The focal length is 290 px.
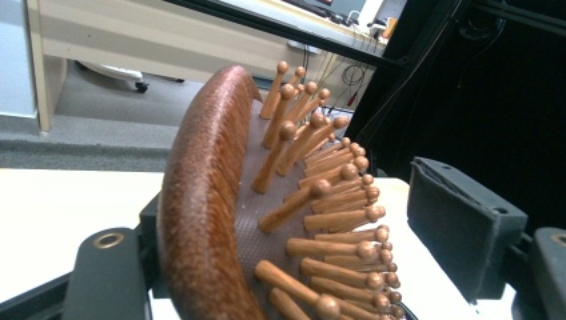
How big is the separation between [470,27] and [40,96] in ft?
5.619

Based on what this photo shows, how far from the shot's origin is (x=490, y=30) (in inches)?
44.85

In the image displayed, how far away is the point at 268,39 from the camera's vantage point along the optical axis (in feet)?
4.210

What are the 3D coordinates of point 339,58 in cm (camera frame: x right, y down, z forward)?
(28.6, -52.3, 148.0)

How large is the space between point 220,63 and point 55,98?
740mm

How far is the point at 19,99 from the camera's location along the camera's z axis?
1053 mm

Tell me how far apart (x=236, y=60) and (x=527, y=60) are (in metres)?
1.136

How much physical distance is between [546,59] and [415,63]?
422 millimetres

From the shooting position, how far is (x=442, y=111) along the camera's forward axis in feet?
4.395

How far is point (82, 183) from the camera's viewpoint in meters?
0.301

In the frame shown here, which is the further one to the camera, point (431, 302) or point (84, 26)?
point (84, 26)

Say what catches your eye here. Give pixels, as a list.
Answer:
- wooden hairbrush [267,220]

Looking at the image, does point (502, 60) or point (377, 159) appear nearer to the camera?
point (502, 60)

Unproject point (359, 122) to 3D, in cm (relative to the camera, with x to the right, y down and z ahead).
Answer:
(36.9, -18.5, 141.0)

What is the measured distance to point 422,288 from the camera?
1.099ft

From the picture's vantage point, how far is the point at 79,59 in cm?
107.7

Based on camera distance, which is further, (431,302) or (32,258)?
(431,302)

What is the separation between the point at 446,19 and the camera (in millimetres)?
1133
